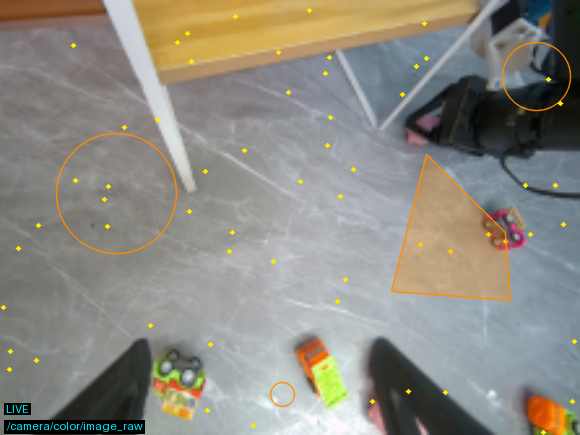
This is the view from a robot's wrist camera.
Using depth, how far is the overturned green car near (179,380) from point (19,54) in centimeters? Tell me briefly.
Best guess: 43.6 cm.
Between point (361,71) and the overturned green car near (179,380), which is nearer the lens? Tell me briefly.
the overturned green car near (179,380)
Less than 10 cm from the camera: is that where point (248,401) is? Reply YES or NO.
NO
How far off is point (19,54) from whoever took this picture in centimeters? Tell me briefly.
Point (19,54) sits about 28.2 cm away.
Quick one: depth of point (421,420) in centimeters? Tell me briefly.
Around 7.4 cm.
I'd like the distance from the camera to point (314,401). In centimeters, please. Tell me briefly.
The depth is 26.0 cm.
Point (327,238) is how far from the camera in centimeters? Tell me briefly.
Approximately 31.3 cm.
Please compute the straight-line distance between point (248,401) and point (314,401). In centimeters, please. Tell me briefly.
That's roughly 6.8 cm.
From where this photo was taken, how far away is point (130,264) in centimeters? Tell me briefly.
Depth: 25.0 cm.
